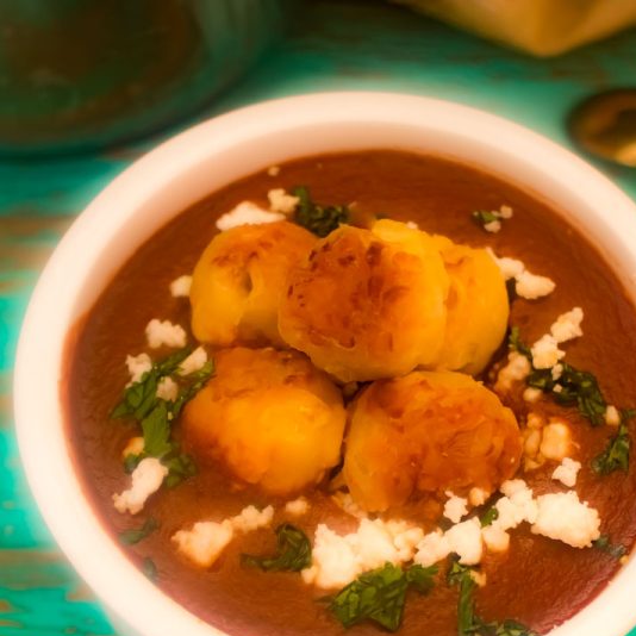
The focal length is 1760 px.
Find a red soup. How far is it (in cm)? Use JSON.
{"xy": [371, 413], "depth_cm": 29.8}
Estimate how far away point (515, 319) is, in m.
0.318
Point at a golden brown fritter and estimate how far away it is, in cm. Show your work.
Pixel: (428, 440)
Endpoints: (345, 454), (517, 425)
Size in the image = sqrt((517 - 345)^2 + (454 - 425)^2) = 174 px
Actual size: about 2.9 cm
Distance = focal length * actual size / size in the image = 1760 * 2.9 / 174 = 29.3 cm
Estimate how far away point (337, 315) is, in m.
0.288
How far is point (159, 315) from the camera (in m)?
0.320
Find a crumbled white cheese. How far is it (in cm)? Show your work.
Pixel: (359, 550)
Endpoints: (301, 572), (422, 530)
Size in the image = sqrt((422 - 301)^2 + (572 - 530)^2) = 128 px
Actual size: about 2.2 cm
Distance = focal length * actual size / size in the image = 1760 * 2.2 / 128 = 30.3 cm
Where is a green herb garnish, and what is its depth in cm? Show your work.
Pixel: (162, 415)
Endpoints: (167, 486), (169, 355)
Size in the image = sqrt((169 - 167)^2 + (486 - 355)^2) = 131 px
Actual size: about 2.3 cm
Distance = focal length * actual size / size in the image = 1760 * 2.3 / 131 = 30.9 cm
